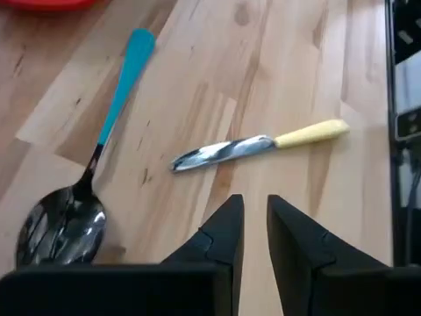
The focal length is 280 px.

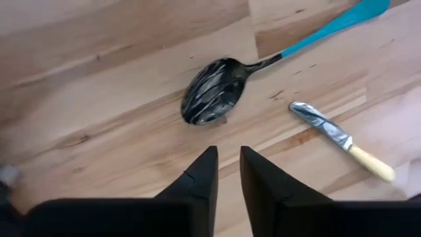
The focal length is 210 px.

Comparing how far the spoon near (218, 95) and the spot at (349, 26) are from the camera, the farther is the spot at (349, 26).
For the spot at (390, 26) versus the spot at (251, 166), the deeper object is the spot at (390, 26).
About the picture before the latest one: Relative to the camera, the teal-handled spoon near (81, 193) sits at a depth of 17.5 centimetres.
